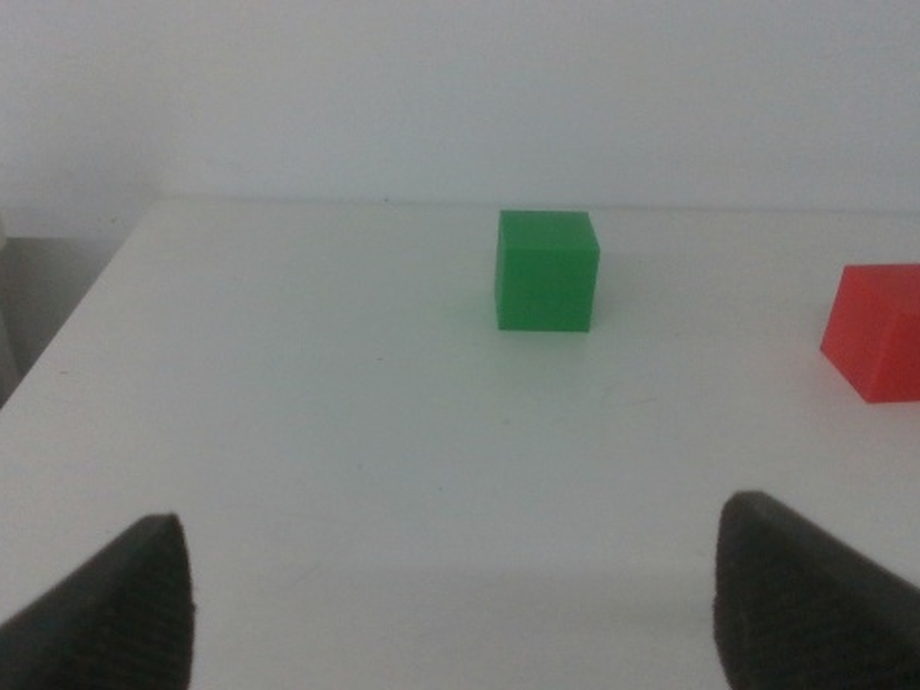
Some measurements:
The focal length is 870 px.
the green cube forward distance from tips along the gripper's pointing direction (cm) ... 35.7
required lateral move for the green cube ... right
